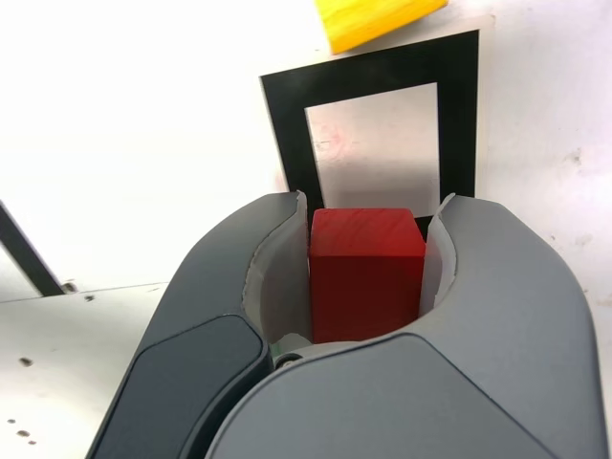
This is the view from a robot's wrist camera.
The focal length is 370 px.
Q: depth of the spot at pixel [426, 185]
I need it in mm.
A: That's 197 millimetres.
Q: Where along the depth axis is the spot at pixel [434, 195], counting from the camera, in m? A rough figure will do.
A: Estimated at 0.20 metres.
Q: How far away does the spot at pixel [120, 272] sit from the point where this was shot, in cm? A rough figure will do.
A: Somewhere near 24 centimetres.
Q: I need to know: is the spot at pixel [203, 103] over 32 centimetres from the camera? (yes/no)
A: No.
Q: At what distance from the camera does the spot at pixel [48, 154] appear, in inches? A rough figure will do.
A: It's 8 inches away.
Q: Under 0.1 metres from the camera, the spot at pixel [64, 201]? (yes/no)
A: No.
